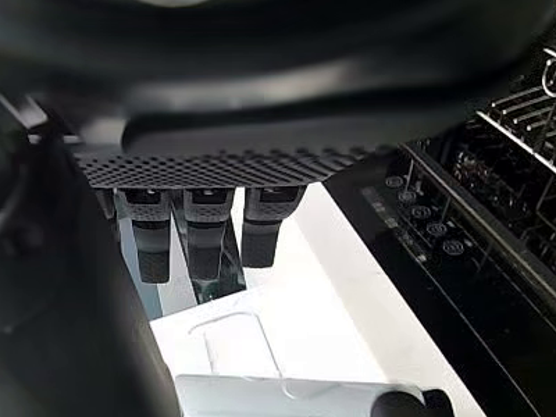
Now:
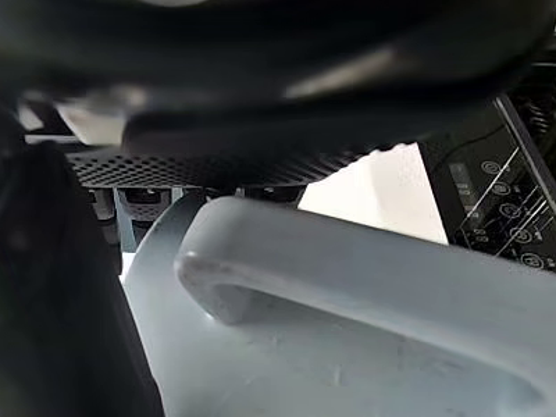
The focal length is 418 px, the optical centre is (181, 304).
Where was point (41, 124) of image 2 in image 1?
on the gripper
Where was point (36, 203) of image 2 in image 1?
on the gripper
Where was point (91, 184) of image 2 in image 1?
on the gripper
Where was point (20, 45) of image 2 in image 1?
on the gripper
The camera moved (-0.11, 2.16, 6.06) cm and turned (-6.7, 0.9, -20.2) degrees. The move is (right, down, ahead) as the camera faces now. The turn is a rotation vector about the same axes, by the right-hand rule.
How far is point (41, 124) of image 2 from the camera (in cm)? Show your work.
Match in image 1: it moves with the camera, so can't triangulate
Depth by eye ≈ 5.5 cm
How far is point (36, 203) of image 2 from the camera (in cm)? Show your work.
Match in image 1: it moves with the camera, so can't triangulate
Depth by eye ≈ 5.0 cm
